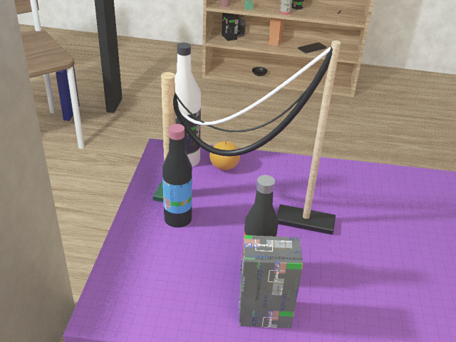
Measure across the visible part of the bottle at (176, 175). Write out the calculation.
Actual span ≈ 5.8 cm
Opposite edges: (162, 175), (192, 175)
Span in the image = 192 - 162 = 30 px
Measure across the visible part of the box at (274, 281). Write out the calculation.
Actual span ≈ 9.6 cm
Opposite edges: (241, 280), (299, 283)
Span in the image = sqrt((299 - 241)^2 + (283 - 280)^2) = 58 px
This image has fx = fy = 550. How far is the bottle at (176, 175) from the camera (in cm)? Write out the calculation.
Distance from the camera = focal length * actual span / span in the image = 550 * 5.8 / 30 = 106.3 cm
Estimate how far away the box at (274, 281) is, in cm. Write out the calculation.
Distance from the camera = focal length * actual span / span in the image = 550 * 9.6 / 58 = 91.0 cm
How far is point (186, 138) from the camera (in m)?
1.272
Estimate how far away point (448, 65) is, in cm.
344.0
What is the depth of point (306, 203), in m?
1.152
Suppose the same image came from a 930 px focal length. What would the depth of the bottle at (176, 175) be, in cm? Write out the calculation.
Distance from the camera = focal length * actual span / span in the image = 930 * 5.8 / 30 = 179.8 cm
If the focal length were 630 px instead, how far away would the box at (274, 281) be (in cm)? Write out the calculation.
Distance from the camera = focal length * actual span / span in the image = 630 * 9.6 / 58 = 104.3 cm
